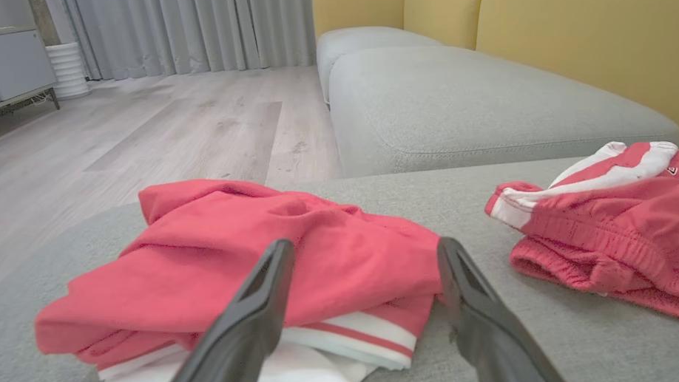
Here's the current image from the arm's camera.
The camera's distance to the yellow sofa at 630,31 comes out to 739 millimeters.
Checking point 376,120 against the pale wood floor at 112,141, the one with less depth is point 376,120.
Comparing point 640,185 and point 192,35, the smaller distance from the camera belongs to point 640,185.
